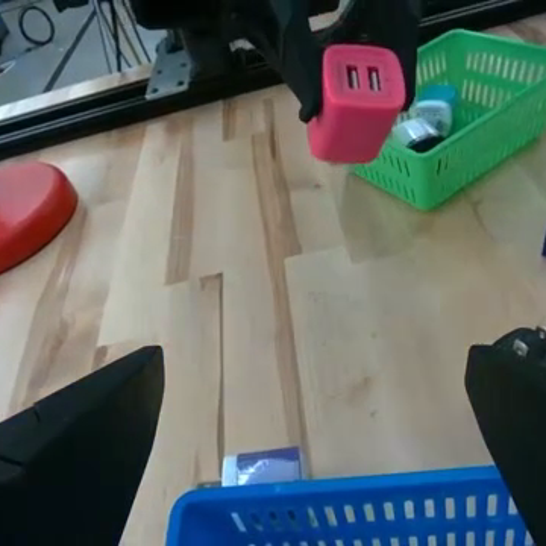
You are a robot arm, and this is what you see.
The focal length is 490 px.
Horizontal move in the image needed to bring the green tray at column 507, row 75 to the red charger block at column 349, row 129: left.
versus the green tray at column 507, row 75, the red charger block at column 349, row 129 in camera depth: closer
